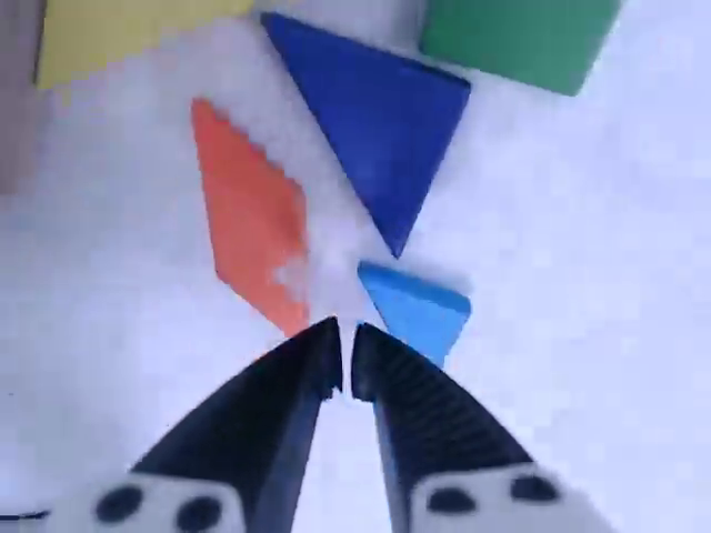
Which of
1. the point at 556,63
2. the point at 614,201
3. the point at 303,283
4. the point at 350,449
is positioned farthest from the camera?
the point at 350,449

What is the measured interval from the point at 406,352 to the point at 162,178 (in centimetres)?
7.9

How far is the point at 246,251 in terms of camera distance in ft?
0.465

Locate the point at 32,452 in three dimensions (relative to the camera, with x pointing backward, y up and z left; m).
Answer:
(-0.202, -0.075, 0.135)

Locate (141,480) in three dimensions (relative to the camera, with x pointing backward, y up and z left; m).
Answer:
(-0.077, -0.033, 0.034)

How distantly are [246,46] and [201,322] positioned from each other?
0.086 meters

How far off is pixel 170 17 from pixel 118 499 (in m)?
0.099

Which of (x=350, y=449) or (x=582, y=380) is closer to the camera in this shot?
(x=582, y=380)

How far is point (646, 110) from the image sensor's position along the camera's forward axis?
0.374ft

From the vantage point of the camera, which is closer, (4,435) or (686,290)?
(686,290)

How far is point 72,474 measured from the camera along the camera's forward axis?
0.207 meters

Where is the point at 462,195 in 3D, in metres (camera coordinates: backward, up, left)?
(-0.129, 0.018, -0.024)

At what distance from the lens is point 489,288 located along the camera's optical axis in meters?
0.142

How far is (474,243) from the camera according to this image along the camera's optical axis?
0.136 m

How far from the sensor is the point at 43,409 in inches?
7.40

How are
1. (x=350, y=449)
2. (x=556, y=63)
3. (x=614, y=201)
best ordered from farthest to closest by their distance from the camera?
1. (x=350, y=449)
2. (x=614, y=201)
3. (x=556, y=63)

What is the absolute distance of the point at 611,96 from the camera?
0.113m

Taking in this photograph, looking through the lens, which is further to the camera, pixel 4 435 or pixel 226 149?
pixel 4 435

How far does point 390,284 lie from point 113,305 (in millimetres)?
90

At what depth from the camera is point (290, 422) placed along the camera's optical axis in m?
0.095

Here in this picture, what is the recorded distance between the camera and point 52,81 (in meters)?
0.123

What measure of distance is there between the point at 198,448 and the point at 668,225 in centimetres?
12.1

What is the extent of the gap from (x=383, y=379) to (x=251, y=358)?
69 mm
